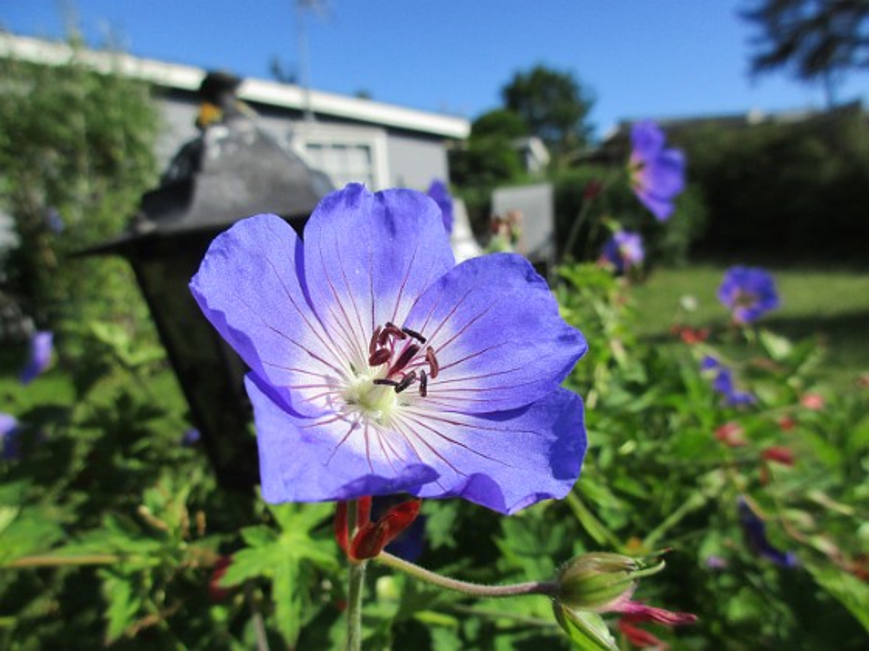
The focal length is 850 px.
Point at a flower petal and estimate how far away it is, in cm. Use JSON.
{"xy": [266, 307], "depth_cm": 10.4}
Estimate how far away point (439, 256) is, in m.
0.116
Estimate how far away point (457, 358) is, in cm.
11.7
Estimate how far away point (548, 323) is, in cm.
11.2
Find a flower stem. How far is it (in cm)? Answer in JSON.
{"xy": [464, 585], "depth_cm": 10.6}
